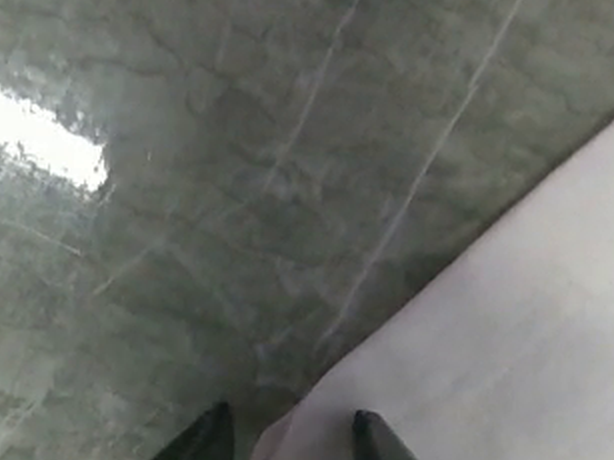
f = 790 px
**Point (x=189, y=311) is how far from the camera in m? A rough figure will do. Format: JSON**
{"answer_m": 0.14}

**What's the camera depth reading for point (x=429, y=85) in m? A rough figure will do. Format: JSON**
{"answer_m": 0.13}

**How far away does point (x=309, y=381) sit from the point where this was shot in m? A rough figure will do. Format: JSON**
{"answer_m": 0.15}

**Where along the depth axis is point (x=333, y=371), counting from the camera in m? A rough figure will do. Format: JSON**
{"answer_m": 0.15}

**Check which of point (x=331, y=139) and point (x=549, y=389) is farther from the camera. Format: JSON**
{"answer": "point (x=549, y=389)"}

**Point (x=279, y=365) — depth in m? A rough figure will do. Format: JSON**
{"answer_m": 0.14}

